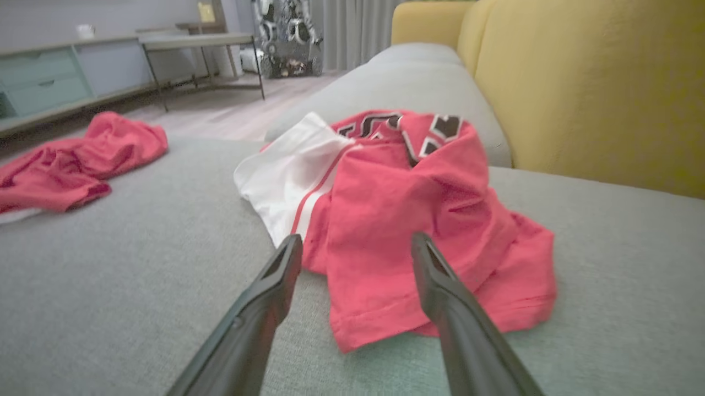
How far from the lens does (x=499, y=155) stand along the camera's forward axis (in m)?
0.539

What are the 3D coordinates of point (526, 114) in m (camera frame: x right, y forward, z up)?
(0.356, 0.549, 0.219)

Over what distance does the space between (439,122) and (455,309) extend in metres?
0.163

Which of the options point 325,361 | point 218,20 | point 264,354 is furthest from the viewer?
point 218,20

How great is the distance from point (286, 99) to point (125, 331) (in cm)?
232.3

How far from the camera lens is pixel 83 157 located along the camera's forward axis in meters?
0.314

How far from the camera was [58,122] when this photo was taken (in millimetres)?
1806

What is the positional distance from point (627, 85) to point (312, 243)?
19.44 inches

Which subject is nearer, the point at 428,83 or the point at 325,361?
the point at 325,361

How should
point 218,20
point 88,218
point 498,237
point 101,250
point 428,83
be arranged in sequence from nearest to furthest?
point 498,237
point 101,250
point 88,218
point 428,83
point 218,20

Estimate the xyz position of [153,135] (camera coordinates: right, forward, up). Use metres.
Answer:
(-0.300, 0.400, 0.129)

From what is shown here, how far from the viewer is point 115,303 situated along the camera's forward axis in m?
0.187

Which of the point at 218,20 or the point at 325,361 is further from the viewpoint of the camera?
the point at 218,20

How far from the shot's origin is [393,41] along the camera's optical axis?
98.13 inches

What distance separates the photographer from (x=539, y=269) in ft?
0.552

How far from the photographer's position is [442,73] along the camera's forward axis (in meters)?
1.021

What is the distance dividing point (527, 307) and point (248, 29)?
4.238 m

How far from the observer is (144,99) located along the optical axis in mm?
2303

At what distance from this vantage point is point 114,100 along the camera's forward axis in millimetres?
2216

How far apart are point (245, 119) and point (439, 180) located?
1881 mm

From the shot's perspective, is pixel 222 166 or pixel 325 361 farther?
pixel 222 166

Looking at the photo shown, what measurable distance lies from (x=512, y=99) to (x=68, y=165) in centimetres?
82.6

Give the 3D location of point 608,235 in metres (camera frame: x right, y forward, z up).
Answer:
(0.227, 0.233, -0.013)
